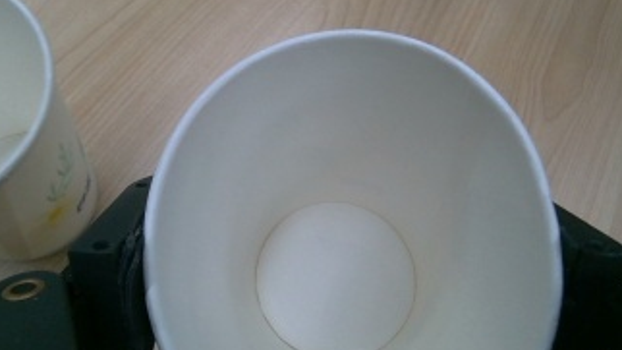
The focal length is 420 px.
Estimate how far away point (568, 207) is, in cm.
20.2
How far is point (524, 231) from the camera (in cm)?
7.7
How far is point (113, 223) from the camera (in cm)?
7.4
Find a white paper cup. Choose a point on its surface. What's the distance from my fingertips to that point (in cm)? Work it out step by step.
Where the fingertips would meet: at (317, 201), depth ≈ 11.2 cm
White paper cup: at (356, 265), depth ≈ 12.6 cm
Ahead = object depth - fingertip depth = 12.6 - 11.2 = 1.4 cm
Right of the fingertips ≈ 1.3 cm
Down from the fingertips ≈ 2.0 cm
Distance = √(ahead² + right² + down²) = √(1.4² + 1.3² + 2.0²) = 2.8 cm
